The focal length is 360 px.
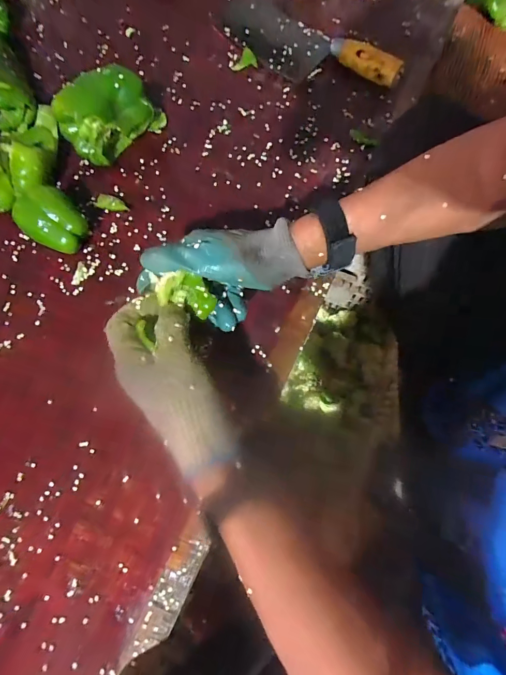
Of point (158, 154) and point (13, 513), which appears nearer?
point (13, 513)

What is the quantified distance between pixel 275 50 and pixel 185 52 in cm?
12.2

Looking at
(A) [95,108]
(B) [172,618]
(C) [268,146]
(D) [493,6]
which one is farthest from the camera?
(D) [493,6]

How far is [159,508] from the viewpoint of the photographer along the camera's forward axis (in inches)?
14.71

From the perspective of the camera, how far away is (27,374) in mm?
408

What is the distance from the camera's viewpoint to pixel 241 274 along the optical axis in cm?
30.0

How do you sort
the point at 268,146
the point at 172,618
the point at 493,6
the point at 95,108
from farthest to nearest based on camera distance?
1. the point at 493,6
2. the point at 268,146
3. the point at 95,108
4. the point at 172,618

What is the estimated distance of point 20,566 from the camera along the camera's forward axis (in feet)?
1.193

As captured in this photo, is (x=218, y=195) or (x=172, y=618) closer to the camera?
(x=172, y=618)

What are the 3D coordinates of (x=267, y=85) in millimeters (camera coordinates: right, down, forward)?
(20, -335, 475)

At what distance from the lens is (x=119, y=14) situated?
19.56 inches

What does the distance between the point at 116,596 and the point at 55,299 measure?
32.7cm

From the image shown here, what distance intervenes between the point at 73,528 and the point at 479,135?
0.509 meters

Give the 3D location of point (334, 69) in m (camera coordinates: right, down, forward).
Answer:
(0.107, -0.351, 0.467)

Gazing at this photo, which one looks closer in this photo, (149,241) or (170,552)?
(170,552)

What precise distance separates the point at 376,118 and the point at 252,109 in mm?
161

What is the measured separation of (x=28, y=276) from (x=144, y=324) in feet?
0.758

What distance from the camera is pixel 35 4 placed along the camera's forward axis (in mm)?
509

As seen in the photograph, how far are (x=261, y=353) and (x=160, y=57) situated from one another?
1.412ft

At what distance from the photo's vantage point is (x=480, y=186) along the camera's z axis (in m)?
0.273

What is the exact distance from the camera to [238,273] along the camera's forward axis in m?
0.299

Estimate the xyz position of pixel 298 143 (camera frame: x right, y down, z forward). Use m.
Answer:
(0.059, -0.250, 0.460)

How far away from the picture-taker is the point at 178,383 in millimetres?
272
